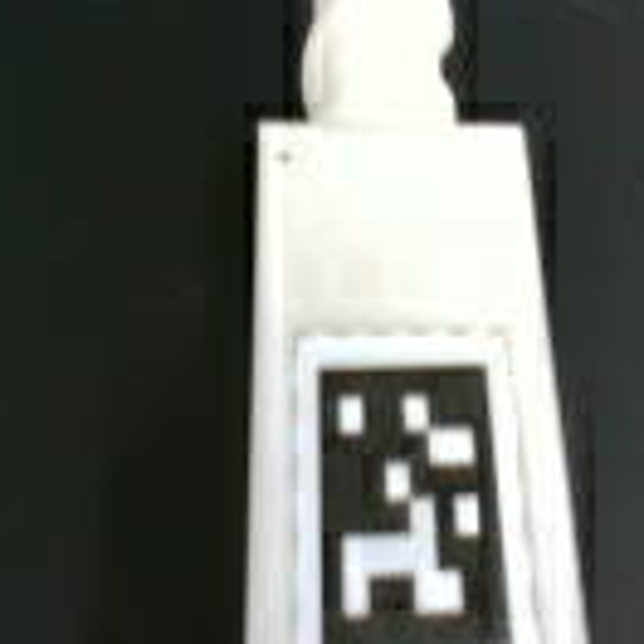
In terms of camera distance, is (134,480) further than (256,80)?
No

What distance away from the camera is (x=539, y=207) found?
0.465ft

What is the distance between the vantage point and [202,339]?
0.13 meters

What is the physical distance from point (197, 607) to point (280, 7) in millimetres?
74

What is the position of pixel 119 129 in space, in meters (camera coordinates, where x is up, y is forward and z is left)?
(0.020, 0.144, 0.037)

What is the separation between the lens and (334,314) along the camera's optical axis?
0.09m

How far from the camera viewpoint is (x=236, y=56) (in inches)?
5.96

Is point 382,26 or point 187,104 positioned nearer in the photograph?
point 382,26

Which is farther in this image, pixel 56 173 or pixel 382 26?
pixel 56 173

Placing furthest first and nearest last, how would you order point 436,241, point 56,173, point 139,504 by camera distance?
point 56,173 → point 139,504 → point 436,241

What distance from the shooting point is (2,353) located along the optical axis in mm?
127

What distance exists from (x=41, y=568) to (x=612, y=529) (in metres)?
0.09

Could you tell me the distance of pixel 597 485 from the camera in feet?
0.40

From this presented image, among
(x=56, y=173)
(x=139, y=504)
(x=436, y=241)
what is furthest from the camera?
(x=56, y=173)

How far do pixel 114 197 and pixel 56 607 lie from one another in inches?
1.72

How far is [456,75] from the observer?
0.499ft

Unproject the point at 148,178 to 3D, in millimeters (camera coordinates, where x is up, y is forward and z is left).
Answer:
(14, 140, 31)

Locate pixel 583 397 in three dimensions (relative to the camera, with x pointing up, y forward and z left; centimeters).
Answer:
(-0.7, 12.8, -4.4)

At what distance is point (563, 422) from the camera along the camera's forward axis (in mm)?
126

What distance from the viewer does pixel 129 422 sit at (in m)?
0.12

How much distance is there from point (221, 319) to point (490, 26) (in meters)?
0.07
